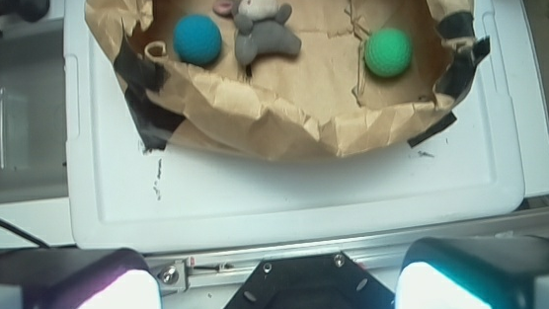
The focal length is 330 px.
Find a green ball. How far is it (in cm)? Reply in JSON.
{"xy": [389, 52], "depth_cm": 26.3}
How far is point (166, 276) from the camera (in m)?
0.295
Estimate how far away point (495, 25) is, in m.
0.314
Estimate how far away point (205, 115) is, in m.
0.195
